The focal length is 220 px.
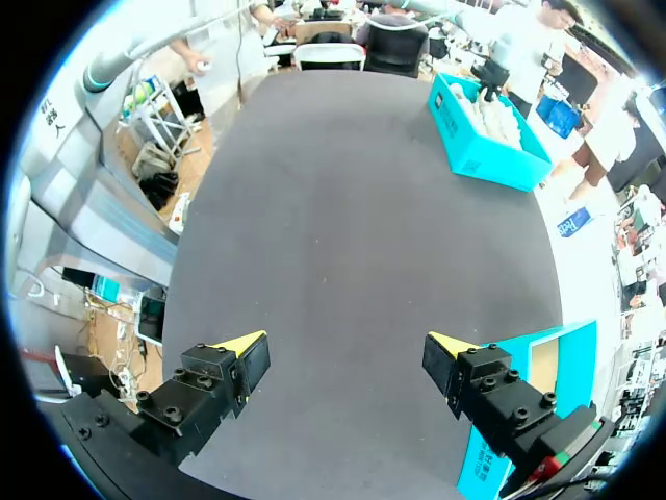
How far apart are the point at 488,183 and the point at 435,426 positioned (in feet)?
1.93

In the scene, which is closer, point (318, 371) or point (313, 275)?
point (318, 371)

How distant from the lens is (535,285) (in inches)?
15.30

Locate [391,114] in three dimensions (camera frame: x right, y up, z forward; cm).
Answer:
(13.5, 43.3, 55.8)

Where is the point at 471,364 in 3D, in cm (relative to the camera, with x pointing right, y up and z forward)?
(4.6, -3.9, 6.4)

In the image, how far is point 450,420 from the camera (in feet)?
0.96

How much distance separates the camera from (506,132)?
0.44 metres

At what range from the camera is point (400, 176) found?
46.7cm

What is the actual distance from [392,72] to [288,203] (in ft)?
5.63

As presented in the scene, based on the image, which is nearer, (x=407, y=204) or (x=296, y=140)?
(x=407, y=204)

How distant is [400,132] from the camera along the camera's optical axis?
0.53 metres

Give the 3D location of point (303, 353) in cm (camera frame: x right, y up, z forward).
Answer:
(-7.4, -16.3, 33.7)

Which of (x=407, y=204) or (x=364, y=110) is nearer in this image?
(x=407, y=204)

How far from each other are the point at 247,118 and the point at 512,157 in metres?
0.77

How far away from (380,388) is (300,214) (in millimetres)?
357

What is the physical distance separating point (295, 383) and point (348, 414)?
0.10 meters

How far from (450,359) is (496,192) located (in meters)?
0.58

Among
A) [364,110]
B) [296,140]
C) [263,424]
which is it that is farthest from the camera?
[364,110]

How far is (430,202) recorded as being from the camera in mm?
446

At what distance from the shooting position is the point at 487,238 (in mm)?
424

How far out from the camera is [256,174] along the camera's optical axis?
1.504ft

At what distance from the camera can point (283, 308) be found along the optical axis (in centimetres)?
36.1

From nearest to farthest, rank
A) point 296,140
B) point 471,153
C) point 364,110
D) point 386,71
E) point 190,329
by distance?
1. point 190,329
2. point 471,153
3. point 296,140
4. point 364,110
5. point 386,71
